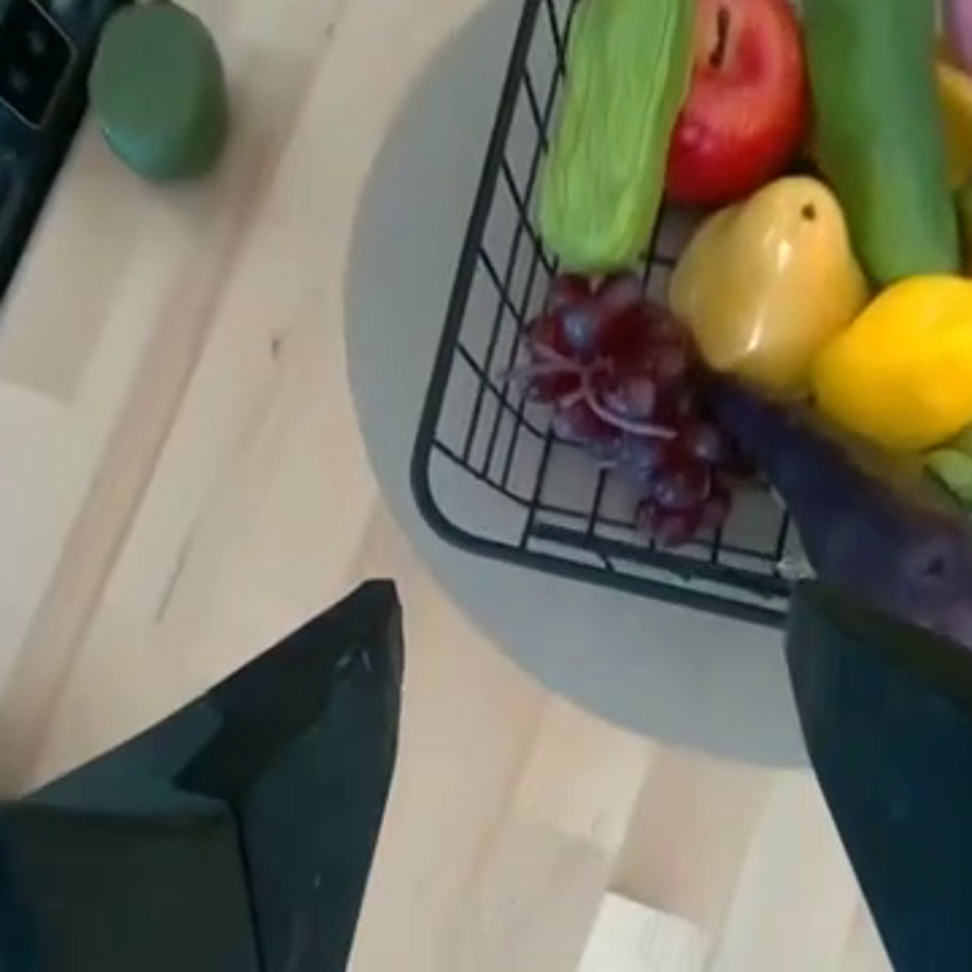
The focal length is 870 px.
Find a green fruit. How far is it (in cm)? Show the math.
Pixel: (155, 87)
Edge pixels: (90, 91), (225, 91)
Span in pixels = 225 - 90 = 135 px
Real span ≈ 5.4 cm
Depth = focal length · real span / span in pixels = 870 · 5.4 / 135 = 34.8 cm
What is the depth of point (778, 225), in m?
0.288
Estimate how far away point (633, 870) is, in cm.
34.2
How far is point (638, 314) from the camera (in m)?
0.298
